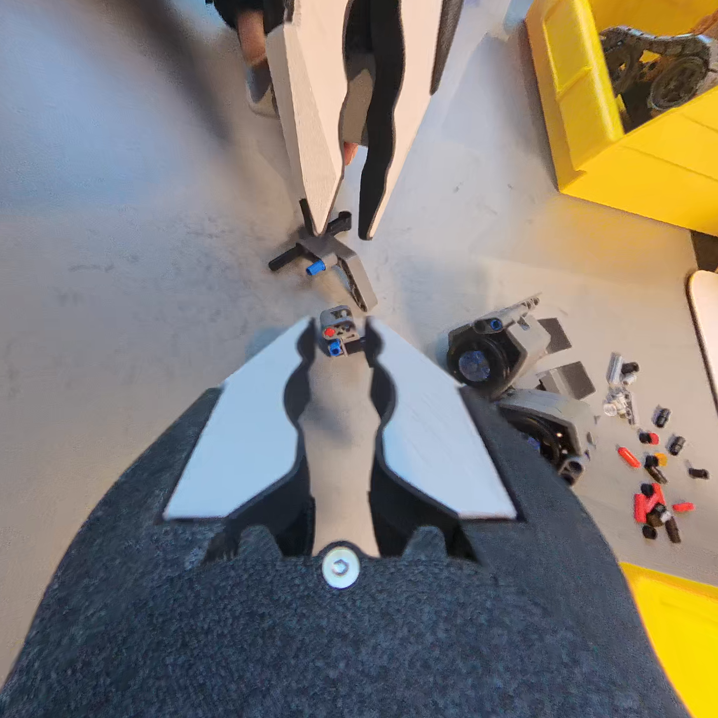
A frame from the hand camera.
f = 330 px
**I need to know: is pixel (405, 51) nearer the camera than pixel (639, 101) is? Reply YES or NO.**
YES

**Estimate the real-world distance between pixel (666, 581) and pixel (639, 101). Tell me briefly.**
Going straight from pixel (666, 581) to pixel (639, 101) covers 35.5 cm.

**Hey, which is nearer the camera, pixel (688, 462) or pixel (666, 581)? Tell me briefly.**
Out of pixel (688, 462) and pixel (666, 581), closest to the camera is pixel (666, 581).

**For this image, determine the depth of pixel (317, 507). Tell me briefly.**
The z-distance from the camera to pixel (317, 507) is 15.0 cm.

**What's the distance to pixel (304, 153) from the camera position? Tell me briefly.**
Along the camera's viewing axis, pixel (304, 153) is 12.0 cm out.

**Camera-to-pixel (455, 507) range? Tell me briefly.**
In this image, the depth of pixel (455, 507) is roughly 6.6 cm.

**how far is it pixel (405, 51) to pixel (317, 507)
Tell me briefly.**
In the real scene, pixel (405, 51) and pixel (317, 507) are separated by 19.1 cm, point to point.

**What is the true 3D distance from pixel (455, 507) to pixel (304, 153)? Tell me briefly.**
The vector from pixel (455, 507) to pixel (304, 153) has a length of 12.4 cm.

